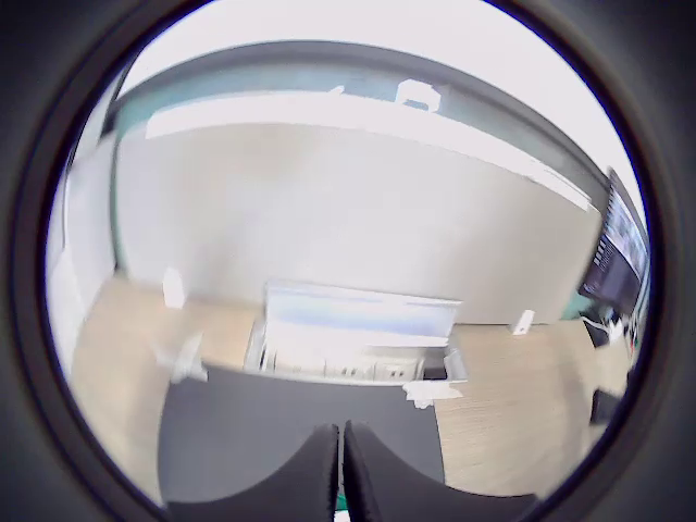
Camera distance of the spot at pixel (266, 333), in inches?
19.0
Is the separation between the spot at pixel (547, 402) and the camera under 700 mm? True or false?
True.
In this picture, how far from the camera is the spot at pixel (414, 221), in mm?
415
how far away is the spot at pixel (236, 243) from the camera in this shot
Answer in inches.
17.0
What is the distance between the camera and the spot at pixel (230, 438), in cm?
29.6
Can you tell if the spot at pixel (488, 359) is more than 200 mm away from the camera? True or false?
True.
